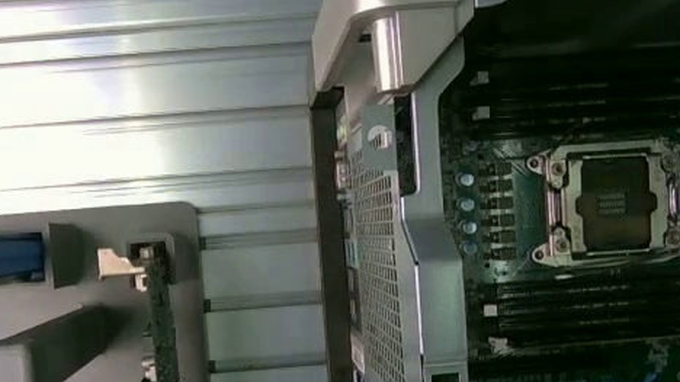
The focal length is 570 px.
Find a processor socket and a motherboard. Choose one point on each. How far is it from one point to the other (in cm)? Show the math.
Processor socket: at (612, 192), depth ≈ 34.6 cm
Motherboard: at (590, 163), depth ≈ 34.6 cm
Difference across the image ≈ 2.2 cm
Depth difference = 34.6 - 34.6 = 0.0 cm
Distance = √(difference across the image² + depth difference²) = √(2.2² + 0.0²) = 2.2 cm
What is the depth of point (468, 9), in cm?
19.9
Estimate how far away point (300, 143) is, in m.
0.36
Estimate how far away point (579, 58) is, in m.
0.34
